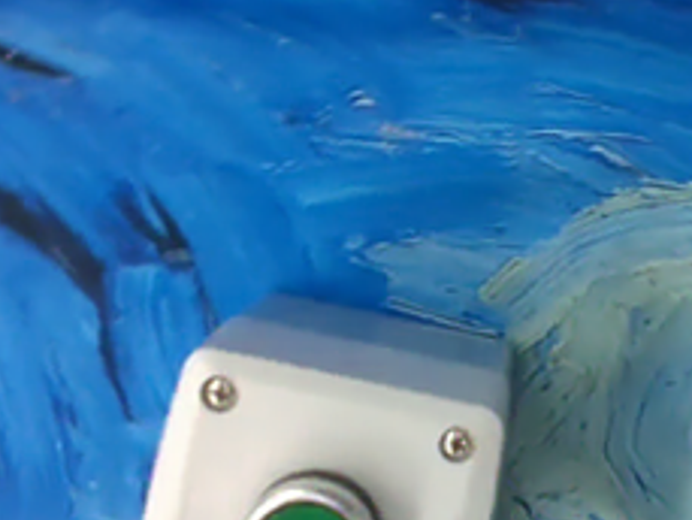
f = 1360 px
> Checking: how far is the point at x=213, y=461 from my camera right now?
30.7 centimetres
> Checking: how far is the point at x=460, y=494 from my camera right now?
30.1 centimetres
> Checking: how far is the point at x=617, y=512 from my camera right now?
36.9 centimetres
